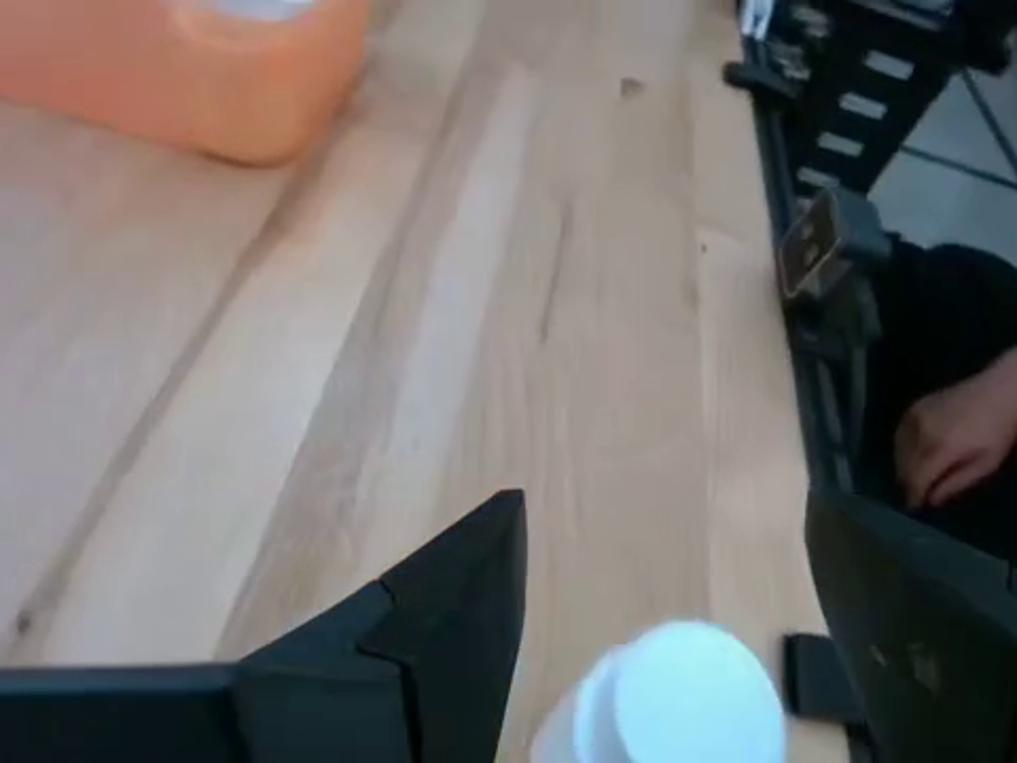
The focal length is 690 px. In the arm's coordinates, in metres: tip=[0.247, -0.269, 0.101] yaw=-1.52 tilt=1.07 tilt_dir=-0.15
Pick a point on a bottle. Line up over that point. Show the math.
Bottle: pixel (668, 696)
Where the gripper would land: (501, 693)
Gap right in the image ≈ 0.012 m
Gap up in the image ≈ -0.021 m
Image right, in the arm's axes = (cos(yaw), sin(yaw)) = (cos(-1.52), sin(-1.52)) = (0.051, -0.999)
Image up, in the arm's axes = (-sin(yaw), cos(yaw)) = (0.999, 0.051)
Move = gap right · image right + gap up · image up = 0.012 · (0.051, -0.999) + (-0.021) · (0.999, 0.051) = (-0.020, -0.013) m
Goal = tip + move = (0.247, -0.269) + (-0.020, -0.013) = (0.227, -0.282) m
Length of the move = √((-0.020)² + (-0.013)²) = 0.024 m
Already lined up (within 0.02 m)? 0.024 ≥ 0.02, so no
